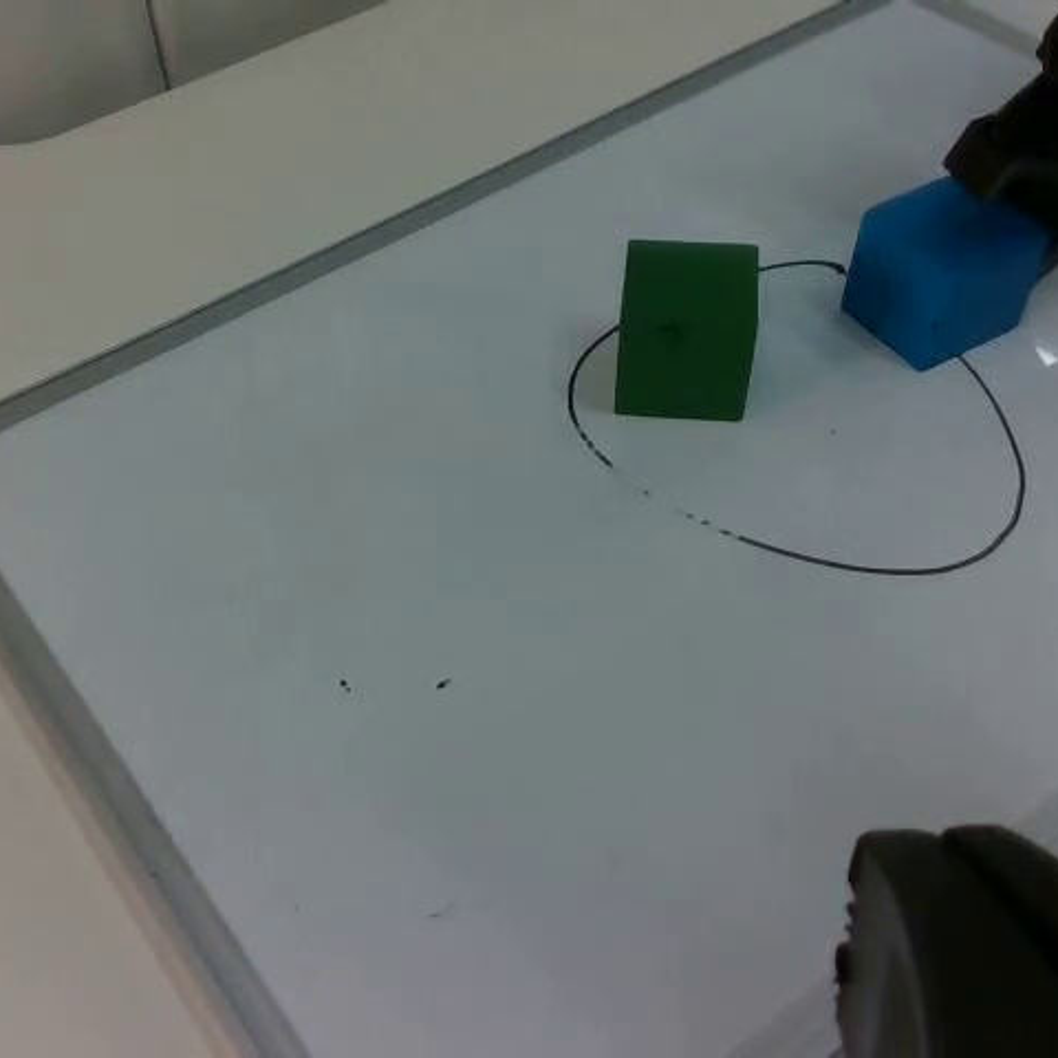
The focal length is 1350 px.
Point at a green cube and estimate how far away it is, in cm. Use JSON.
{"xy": [686, 331], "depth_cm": 50.4}
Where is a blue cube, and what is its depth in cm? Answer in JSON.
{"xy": [942, 270], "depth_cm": 51.1}
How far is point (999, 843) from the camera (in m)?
0.111
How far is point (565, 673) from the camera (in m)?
0.461
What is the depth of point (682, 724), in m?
0.445
